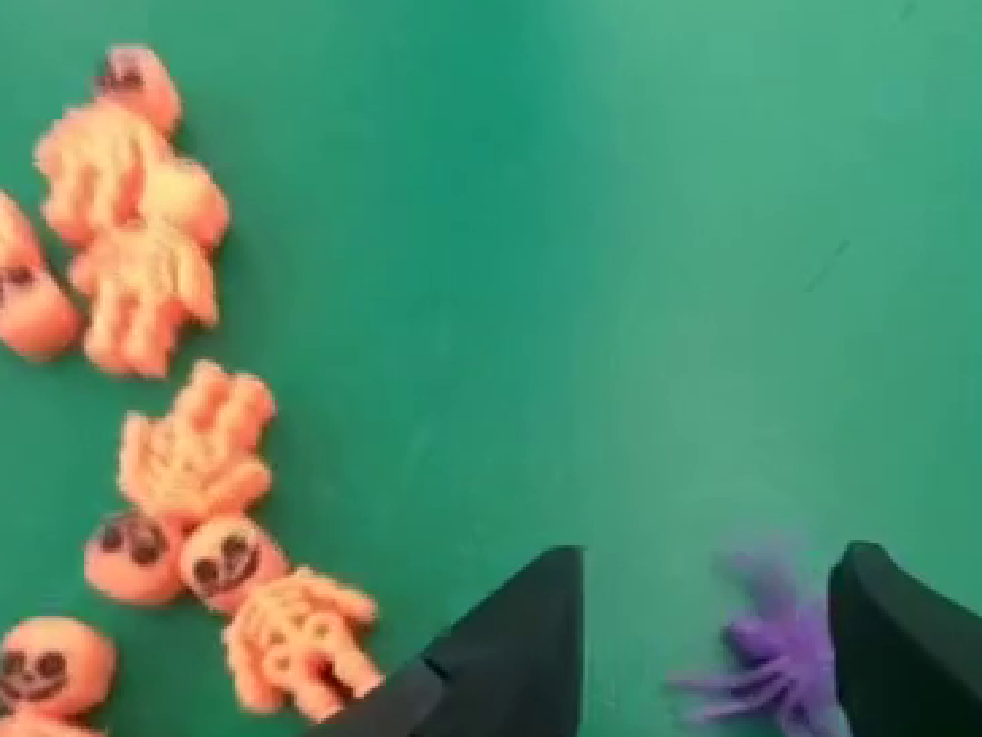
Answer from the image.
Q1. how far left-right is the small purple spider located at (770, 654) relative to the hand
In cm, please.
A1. 1.1 centimeters right

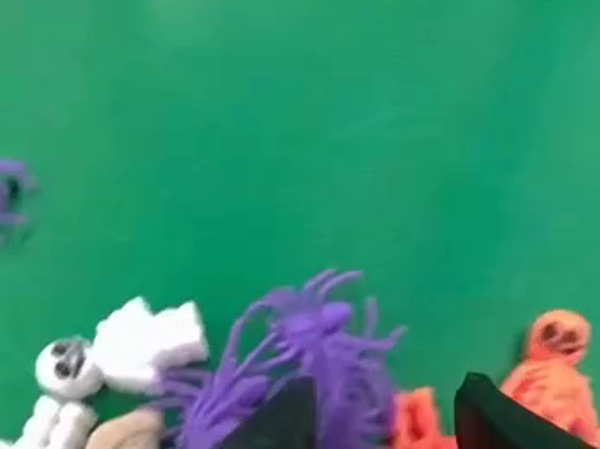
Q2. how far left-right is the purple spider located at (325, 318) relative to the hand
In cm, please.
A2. 1.2 centimeters left

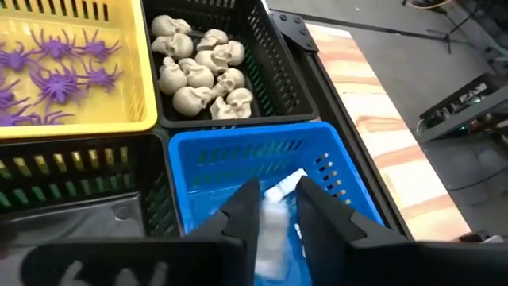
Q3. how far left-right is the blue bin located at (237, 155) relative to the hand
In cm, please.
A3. 2.3 centimeters left

